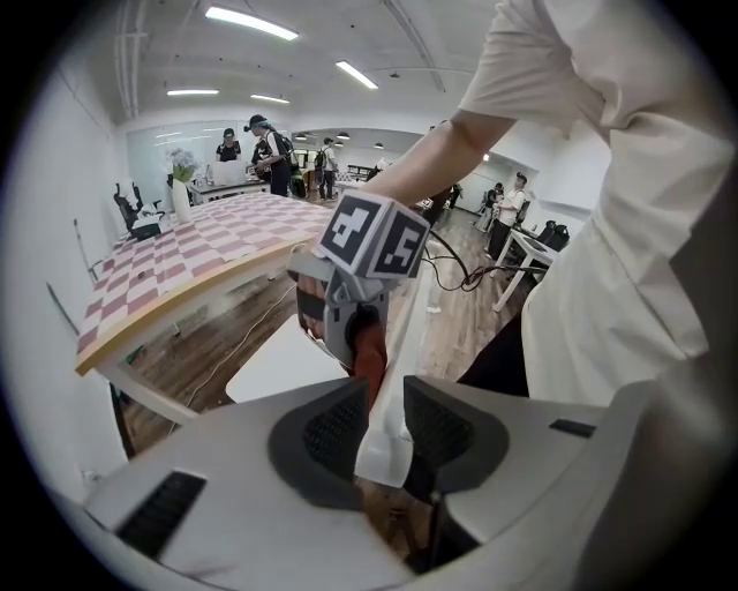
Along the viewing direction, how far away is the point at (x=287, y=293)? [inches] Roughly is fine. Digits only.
53
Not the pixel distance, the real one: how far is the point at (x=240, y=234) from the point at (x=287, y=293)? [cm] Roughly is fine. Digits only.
95
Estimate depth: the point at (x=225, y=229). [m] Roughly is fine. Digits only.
0.48
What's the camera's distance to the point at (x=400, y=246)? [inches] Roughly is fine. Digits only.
6
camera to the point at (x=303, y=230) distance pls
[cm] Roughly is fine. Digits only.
54
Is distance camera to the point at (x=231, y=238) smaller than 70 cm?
Yes.
